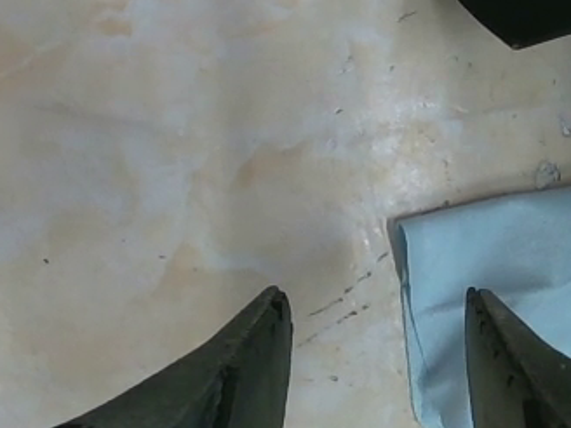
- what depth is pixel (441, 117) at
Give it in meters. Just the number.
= 0.181
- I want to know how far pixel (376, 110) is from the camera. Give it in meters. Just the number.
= 0.177
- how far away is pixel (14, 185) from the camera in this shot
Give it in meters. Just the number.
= 0.161
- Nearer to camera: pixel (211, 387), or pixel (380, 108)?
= pixel (211, 387)
